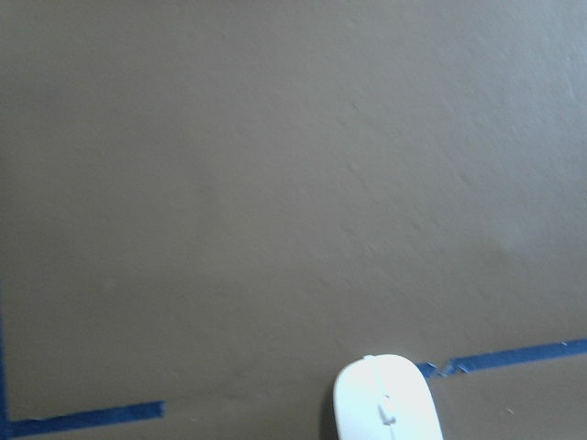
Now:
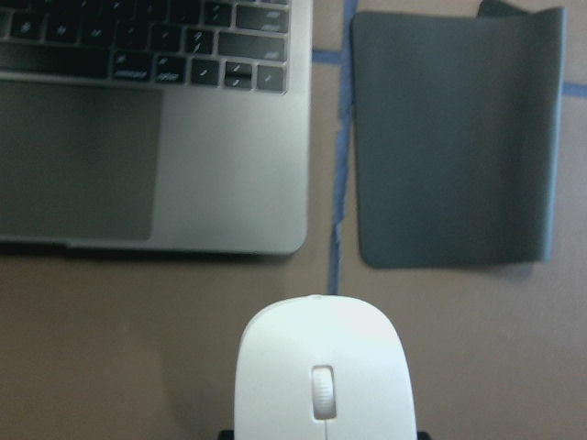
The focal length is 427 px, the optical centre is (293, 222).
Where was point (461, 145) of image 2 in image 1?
out of view
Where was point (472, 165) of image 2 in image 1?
out of view
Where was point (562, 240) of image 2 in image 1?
out of view
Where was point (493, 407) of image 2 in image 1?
out of view
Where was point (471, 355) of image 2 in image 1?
out of view
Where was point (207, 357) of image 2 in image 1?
out of view
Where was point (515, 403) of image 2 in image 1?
out of view
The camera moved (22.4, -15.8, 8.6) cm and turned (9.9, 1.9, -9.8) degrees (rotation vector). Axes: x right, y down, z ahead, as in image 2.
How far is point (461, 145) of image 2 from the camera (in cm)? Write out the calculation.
In image 1: out of view, so can't triangulate
Depth by eye ≈ 26.3 cm
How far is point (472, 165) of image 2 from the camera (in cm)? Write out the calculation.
In image 1: out of view, so can't triangulate
Depth by eye ≈ 26.2 cm
